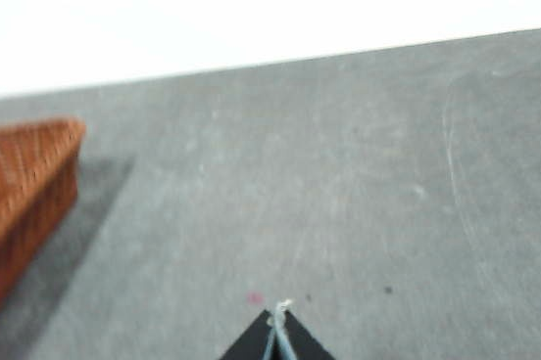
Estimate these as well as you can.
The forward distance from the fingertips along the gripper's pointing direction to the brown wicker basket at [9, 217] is 7 inches.
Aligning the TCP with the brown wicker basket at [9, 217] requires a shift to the left.
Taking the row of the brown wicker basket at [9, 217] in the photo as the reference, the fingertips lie below it.
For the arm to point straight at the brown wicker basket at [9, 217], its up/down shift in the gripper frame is 1 inch down.
